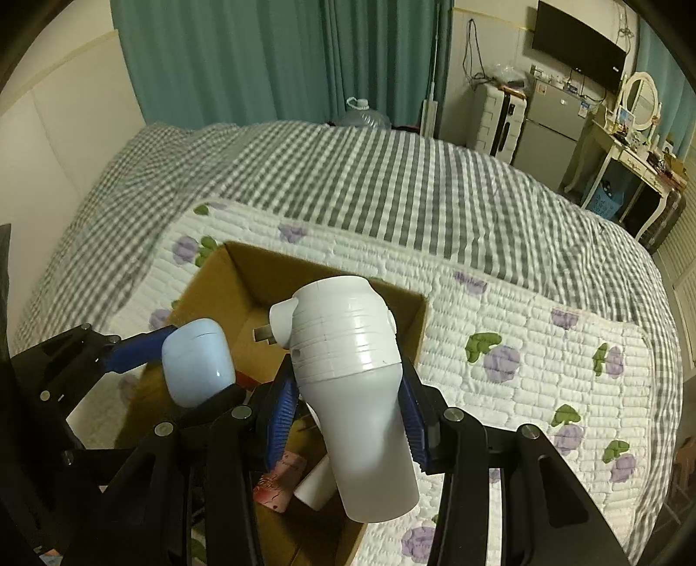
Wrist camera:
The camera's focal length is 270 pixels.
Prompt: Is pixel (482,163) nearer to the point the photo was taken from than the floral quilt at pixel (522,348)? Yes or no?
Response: no

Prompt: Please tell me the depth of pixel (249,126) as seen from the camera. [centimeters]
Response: 51.5

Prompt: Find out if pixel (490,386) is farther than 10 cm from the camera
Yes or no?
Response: yes

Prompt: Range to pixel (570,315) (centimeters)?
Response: 25.3

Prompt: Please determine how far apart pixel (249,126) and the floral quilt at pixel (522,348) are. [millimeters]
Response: 676

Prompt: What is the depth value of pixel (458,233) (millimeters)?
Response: 310

